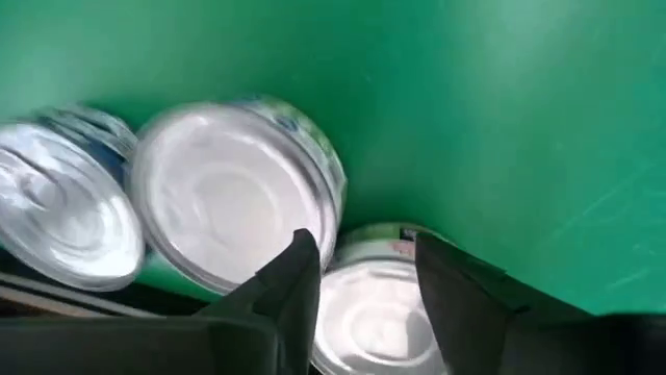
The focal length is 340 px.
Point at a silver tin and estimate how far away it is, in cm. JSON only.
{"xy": [236, 178], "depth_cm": 12.9}
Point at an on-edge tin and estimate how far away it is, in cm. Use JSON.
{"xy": [70, 229], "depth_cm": 15.4}
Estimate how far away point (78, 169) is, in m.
0.139
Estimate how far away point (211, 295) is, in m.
0.199
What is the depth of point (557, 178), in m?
0.136
